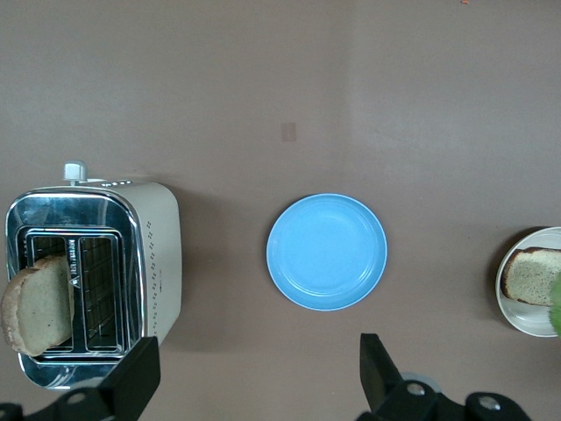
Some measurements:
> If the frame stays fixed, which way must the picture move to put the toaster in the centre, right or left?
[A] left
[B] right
[B]
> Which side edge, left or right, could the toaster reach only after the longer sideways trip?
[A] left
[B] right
[B]
